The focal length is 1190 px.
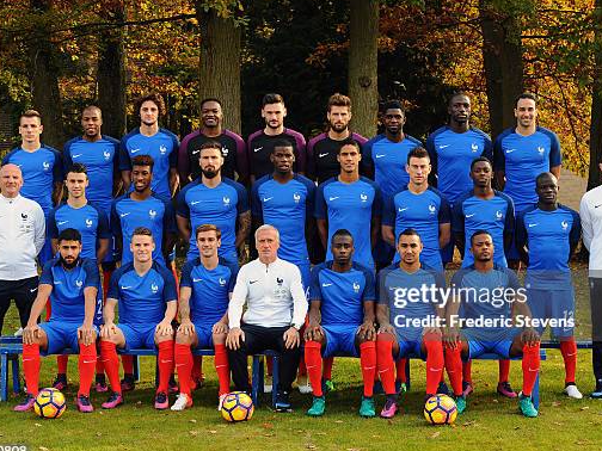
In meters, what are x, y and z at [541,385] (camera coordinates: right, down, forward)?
(2.19, 1.46, 10.81)

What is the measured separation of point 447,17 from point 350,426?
16382 millimetres

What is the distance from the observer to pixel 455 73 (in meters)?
25.4

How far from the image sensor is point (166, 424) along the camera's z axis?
9303mm

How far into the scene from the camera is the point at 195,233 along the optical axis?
10652 mm

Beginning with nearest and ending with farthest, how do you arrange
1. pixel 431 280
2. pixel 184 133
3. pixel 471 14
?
1. pixel 431 280
2. pixel 471 14
3. pixel 184 133

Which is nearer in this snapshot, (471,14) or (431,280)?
(431,280)

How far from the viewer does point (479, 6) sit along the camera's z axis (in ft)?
71.2

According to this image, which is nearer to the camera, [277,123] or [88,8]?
[277,123]

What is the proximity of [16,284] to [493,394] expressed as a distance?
14.3ft

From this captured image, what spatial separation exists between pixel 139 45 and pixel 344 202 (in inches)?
804

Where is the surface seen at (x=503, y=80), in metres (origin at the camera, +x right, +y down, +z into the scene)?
(3.57, -2.56, 20.93)

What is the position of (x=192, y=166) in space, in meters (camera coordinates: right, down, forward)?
(-1.02, -0.56, 11.25)

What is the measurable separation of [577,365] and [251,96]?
12395 mm

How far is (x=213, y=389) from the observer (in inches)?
430

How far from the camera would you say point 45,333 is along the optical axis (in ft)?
32.8

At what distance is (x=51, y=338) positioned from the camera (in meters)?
10.0

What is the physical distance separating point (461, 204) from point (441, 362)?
1.56m

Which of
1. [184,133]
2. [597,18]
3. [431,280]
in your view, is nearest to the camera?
[431,280]

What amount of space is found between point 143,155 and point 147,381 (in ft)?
7.36

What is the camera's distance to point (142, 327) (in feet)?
33.6

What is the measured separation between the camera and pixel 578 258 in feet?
75.5
